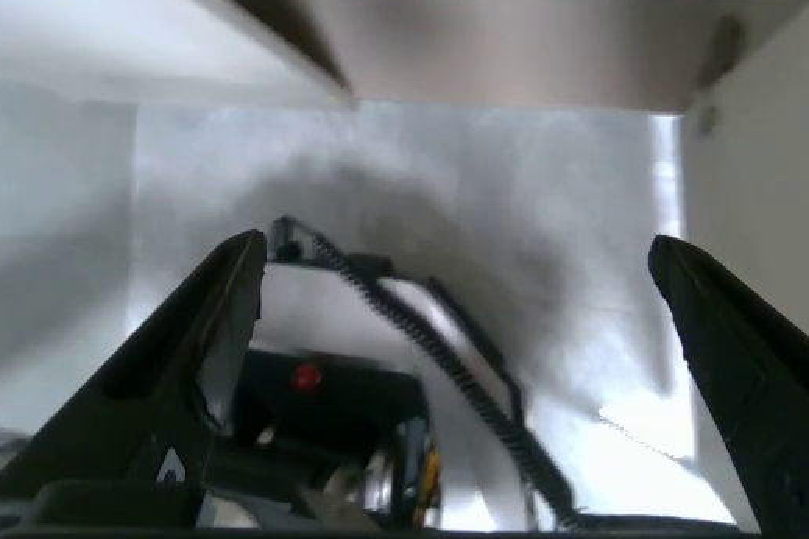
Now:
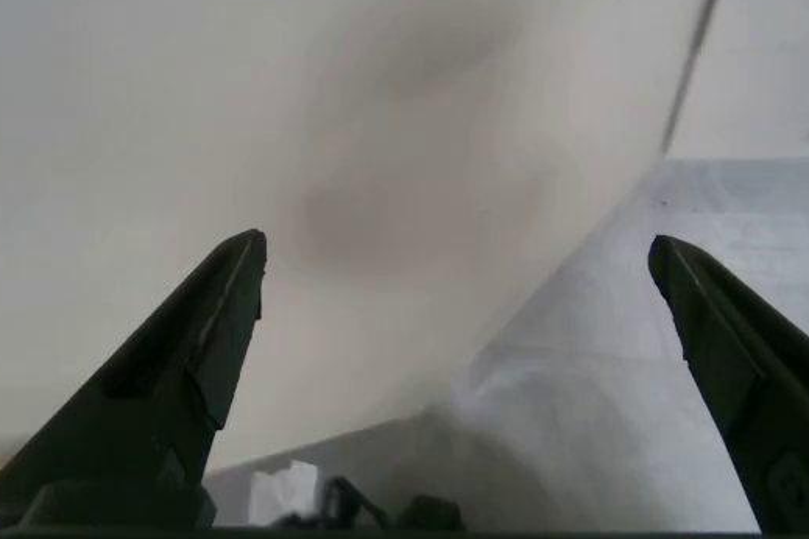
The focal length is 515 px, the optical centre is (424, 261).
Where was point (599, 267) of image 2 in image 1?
[597, 225]
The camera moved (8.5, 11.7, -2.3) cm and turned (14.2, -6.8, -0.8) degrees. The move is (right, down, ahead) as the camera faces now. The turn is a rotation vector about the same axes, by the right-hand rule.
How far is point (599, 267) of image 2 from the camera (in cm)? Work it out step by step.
Match in image 1: (597, 225)
Lens distortion: small
Without the rotation = (597, 225) rotated by (-14.2, 6.8, 0.8) degrees = (671, 358)
Parallax in y = 358 - 267 = 91 px
Pixels from centre = 358 - 261 = 97 px
Depth = (focal length * move down - pixels from centre * move ahead) / parallax = (515 * 11.7 - 97 * (-2.3)) / 91 = (6025.5 - (-223.1)) / 91 = 6248.6 / 91 = 68.7 cm
